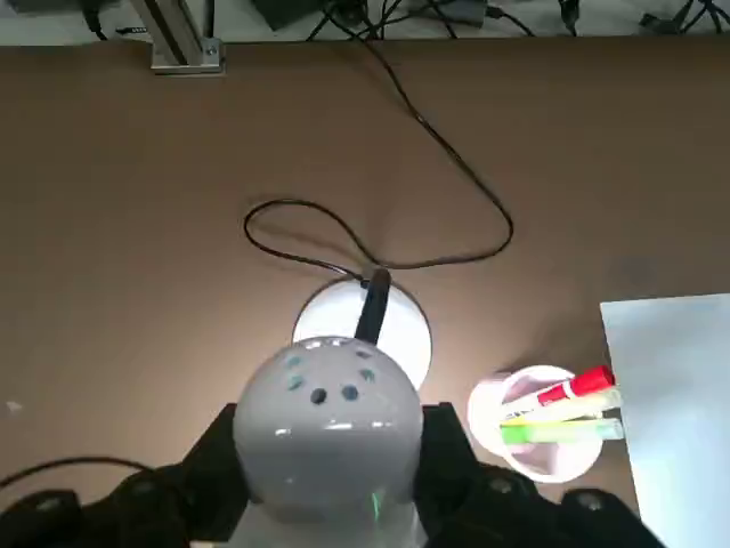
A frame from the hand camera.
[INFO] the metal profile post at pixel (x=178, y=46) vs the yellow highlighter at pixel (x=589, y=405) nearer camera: the yellow highlighter
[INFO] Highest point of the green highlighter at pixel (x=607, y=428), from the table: 4.4 in
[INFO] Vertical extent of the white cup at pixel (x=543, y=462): 3.8 in
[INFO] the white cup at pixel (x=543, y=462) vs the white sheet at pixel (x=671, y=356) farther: the white sheet
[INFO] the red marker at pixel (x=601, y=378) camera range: 12.9 in
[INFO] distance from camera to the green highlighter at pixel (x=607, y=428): 13.2 in
